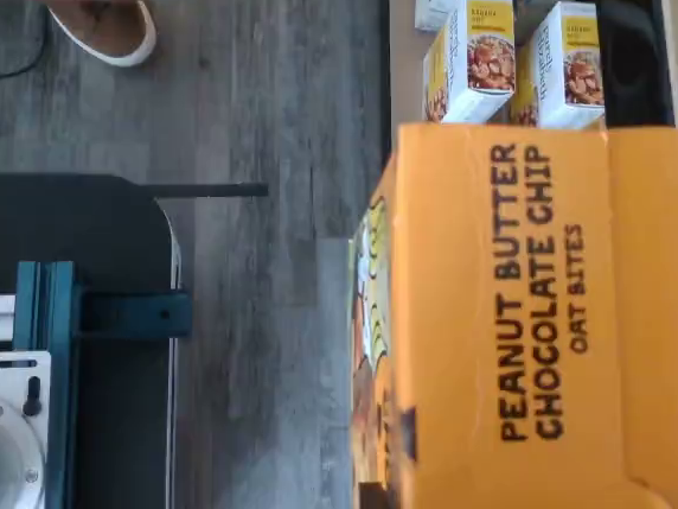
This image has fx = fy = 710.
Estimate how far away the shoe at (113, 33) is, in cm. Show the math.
True span: about 12.2 cm
Edge pixels: (65, 32), (155, 34)
Apparent span = sqrt((155 - 65)^2 + (34 - 32)^2) = 90 px
Depth = focal length * true span / apparent span = 710 * 12.2 / 90 = 96.2 cm
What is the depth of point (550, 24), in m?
0.889
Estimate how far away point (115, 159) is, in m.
1.027
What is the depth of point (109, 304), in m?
0.628
